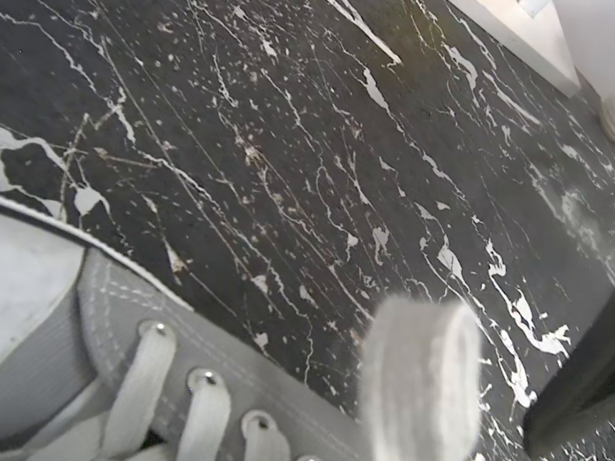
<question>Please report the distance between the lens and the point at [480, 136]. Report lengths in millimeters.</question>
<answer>Somewhere near 334 mm.</answer>
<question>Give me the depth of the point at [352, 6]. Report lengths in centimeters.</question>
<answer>That's 31.9 cm.</answer>
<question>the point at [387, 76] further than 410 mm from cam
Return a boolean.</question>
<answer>false</answer>
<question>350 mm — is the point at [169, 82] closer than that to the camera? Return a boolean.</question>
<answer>true</answer>
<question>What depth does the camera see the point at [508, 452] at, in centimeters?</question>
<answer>That's 21.8 cm.</answer>
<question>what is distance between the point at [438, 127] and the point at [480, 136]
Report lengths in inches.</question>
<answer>Somewhere around 1.8 in.</answer>
